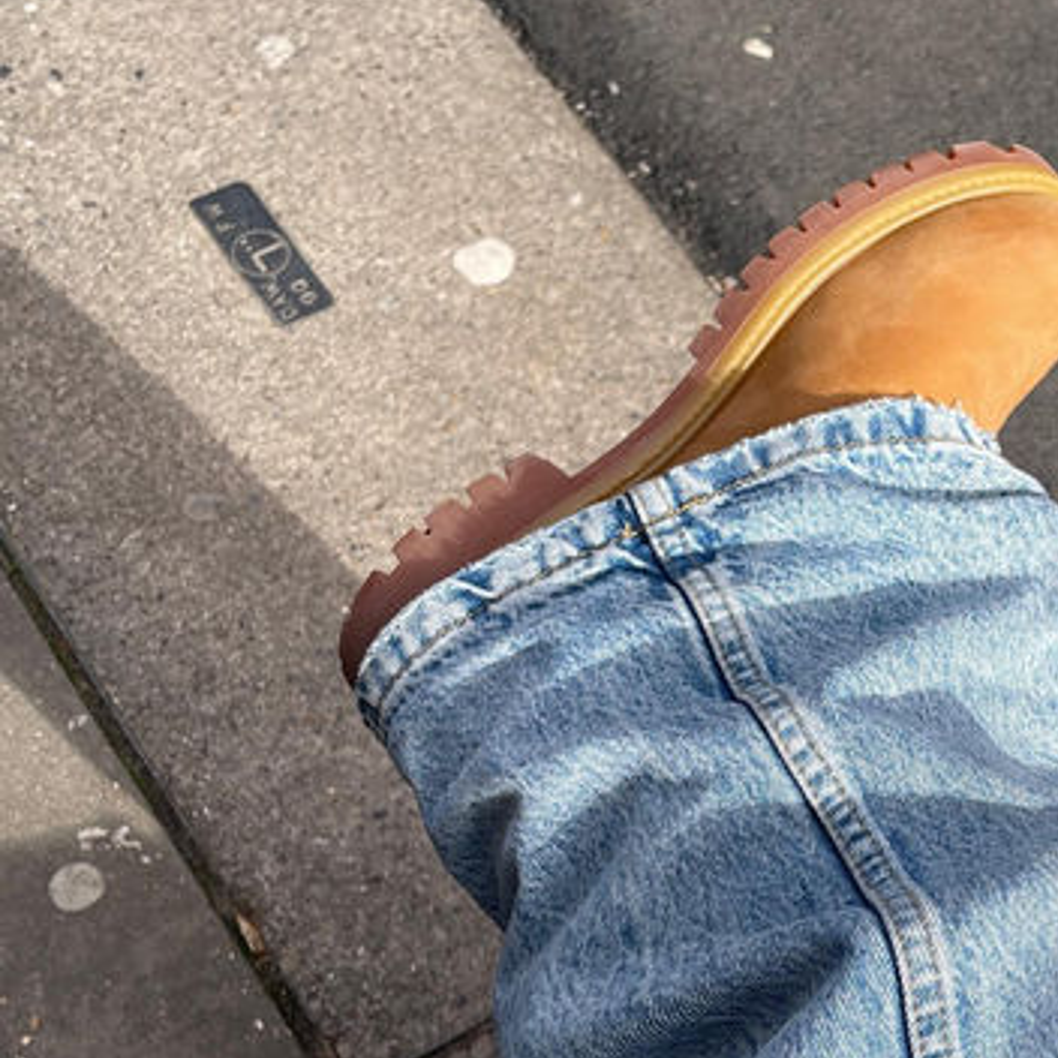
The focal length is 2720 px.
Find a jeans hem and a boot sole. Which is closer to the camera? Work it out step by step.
Jeans hem: pixel (626, 524), depth ≈ 81.8 cm
Boot sole: pixel (707, 374), depth ≈ 96.2 cm
Compare the depths: 81.8 < 96.2
Answer: jeans hem
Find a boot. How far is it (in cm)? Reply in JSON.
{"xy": [816, 344], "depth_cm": 95.7}
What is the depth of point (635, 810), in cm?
78.1
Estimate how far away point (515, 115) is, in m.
1.30
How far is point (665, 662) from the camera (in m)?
0.80
